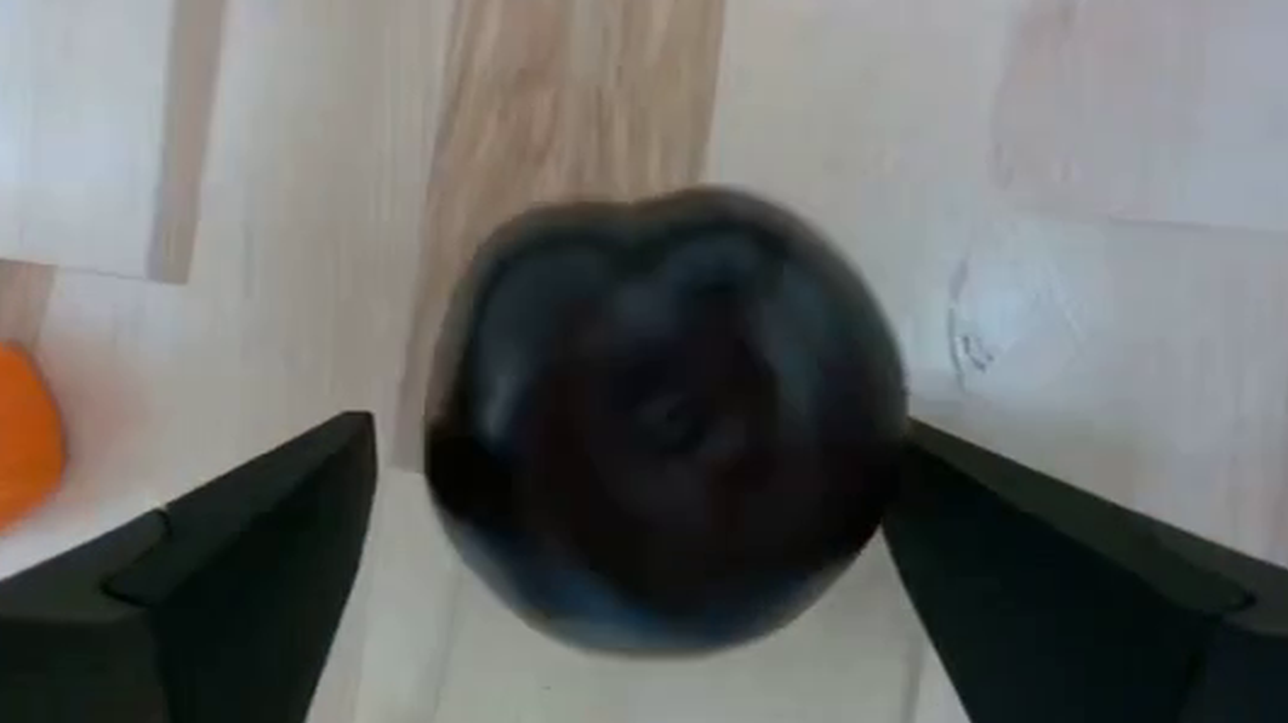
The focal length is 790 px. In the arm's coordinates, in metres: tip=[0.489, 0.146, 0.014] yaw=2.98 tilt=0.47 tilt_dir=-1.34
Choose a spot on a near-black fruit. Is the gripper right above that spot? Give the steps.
Near-black fruit: pixel (665, 430)
Going straight down, the gripper lands at: (628, 446)
Gap right in the picture ≈ 0.006 m
Gap up in the picture ≈ 0.004 m
Picture right, in the arm's axes = (cos(yaw), sin(yaw)) = (cos(2.98), sin(2.98)) = (-0.987, 0.161)
Picture up, in the arm's axes = (-sin(yaw), cos(yaw)) = (-0.161, -0.987)
Move = gap right × picture right + gap up × picture up = 0.006 × (-0.987, 0.161) + 0.004 × (-0.161, -0.987) = (-0.007, -0.003) m
Goal = tip + move = (0.489, 0.146) + (-0.007, -0.003) = (0.482, 0.143) m
Length of the move = √((-0.007)² + (-0.003)²) = 0.008 m
Lined up (within 0.02 m)? 0.008 < 0.02, so yes
